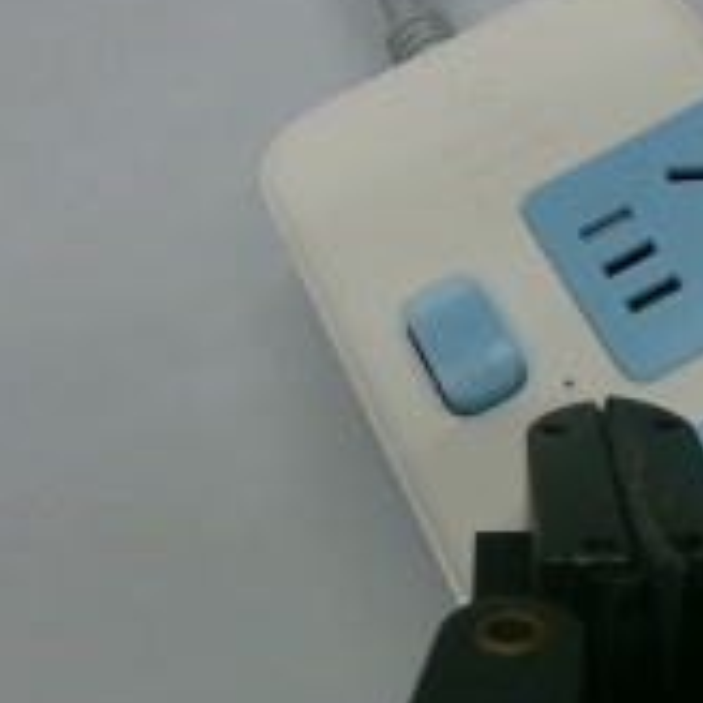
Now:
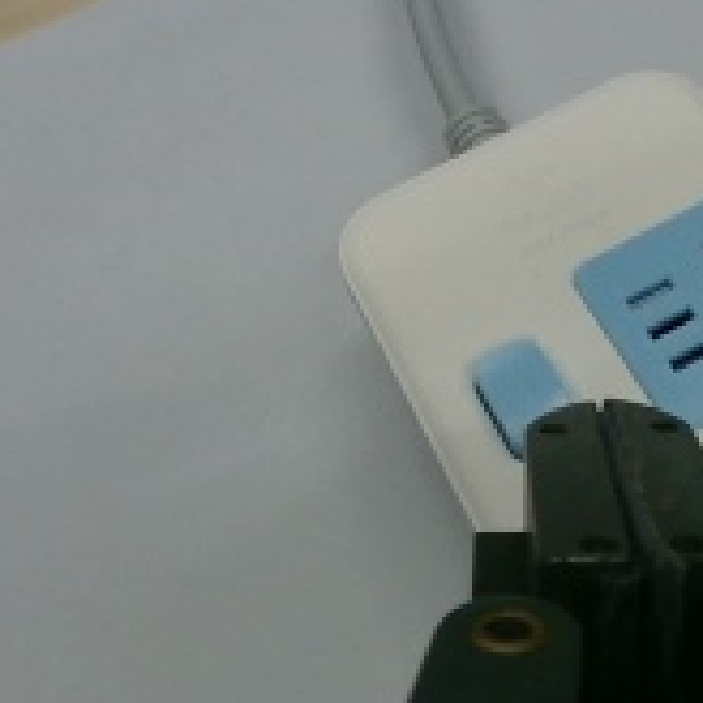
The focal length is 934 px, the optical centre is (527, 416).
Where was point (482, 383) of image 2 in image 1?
[415, 327]
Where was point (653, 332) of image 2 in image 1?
[609, 268]
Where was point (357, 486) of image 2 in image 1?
[291, 438]
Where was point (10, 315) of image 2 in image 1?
out of view
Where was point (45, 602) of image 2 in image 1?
out of view
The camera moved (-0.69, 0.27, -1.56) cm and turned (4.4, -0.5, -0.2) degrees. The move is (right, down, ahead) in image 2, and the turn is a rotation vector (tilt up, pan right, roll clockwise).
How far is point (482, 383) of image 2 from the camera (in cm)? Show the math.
Same point in image 1: (415, 327)
Lens distortion: small
Without the rotation = (415, 327) rotated by (-4.4, 0.5, 0.2) degrees = (424, 399)
Parallax in x = 424 - 482 = -58 px
Pixels from centre = 424 - 527 = -103 px
Depth = (focal length * move right - pixels from centre * move ahead) / parallax = (934 * (-0.69) - (-103) * (-1.56)) / (-58) = (-644.46 - 160.68) / (-58) = -805.14 / (-58) = 13.9 cm
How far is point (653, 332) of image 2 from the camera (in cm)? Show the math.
Same point in image 1: (609, 268)
Lens distortion: small
Without the rotation = (609, 268) rotated by (-4.4, 0.5, 0.2) degrees = (617, 341)
Parallax in x = 617 - 653 = -36 px
Pixels from centre = 617 - 527 = 90 px
Depth = (focal length * move right - pixels from centre * move ahead) / parallax = (934 * (-0.69) - 90 * (-1.56)) / (-36) = (-644.46 - (-140.4)) / (-36) = -504.06 / (-36) = 14.0 cm
